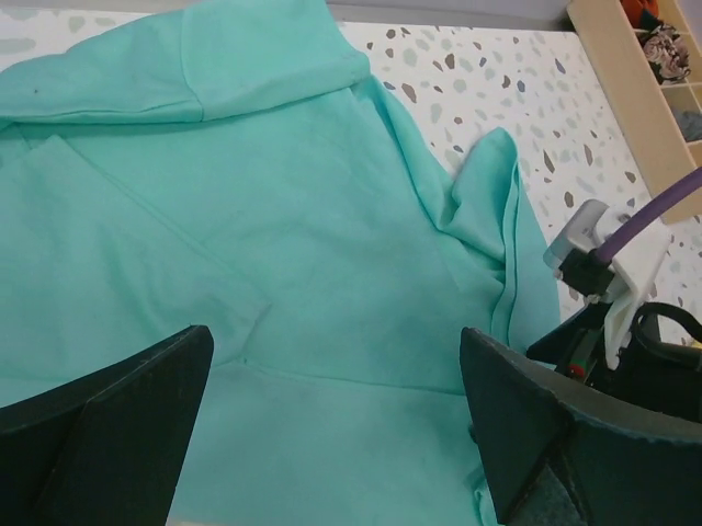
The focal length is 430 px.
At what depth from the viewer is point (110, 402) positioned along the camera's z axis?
8.6 cm

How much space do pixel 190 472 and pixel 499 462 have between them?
192 millimetres

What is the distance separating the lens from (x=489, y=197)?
39.4 centimetres

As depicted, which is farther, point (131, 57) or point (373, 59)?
point (373, 59)

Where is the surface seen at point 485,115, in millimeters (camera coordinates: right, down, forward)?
(127, -151, 425)

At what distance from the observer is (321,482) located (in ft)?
0.867

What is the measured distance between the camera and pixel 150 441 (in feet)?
0.340

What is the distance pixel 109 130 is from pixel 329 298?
0.177m

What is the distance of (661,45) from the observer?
495mm

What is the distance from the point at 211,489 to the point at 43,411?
0.191 m

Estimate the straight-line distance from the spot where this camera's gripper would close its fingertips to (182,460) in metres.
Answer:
0.059

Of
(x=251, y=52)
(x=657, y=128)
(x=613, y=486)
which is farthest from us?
(x=657, y=128)

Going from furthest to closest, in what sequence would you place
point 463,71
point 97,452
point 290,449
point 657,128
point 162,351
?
1. point 657,128
2. point 463,71
3. point 290,449
4. point 162,351
5. point 97,452

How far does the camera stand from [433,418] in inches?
12.21

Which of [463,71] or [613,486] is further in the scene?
[463,71]

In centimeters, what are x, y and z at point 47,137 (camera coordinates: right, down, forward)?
(-18.3, -7.6, 24.9)

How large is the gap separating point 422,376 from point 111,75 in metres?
0.295

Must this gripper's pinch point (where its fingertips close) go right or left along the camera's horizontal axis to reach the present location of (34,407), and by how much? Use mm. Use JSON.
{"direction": "left", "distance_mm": 52}

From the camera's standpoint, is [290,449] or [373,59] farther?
[373,59]

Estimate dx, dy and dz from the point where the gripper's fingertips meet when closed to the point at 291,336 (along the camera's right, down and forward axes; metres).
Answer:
(-0.036, 0.022, 0.133)

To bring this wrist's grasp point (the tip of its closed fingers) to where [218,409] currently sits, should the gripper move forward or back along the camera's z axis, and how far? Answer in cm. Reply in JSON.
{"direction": "forward", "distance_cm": 10.2}

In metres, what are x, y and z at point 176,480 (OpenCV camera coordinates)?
(-0.051, 0.060, 0.119)

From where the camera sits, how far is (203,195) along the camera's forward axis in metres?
0.281

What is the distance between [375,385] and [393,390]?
14mm

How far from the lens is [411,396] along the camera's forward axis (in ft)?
1.007

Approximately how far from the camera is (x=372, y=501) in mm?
275

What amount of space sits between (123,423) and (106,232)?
0.193 m
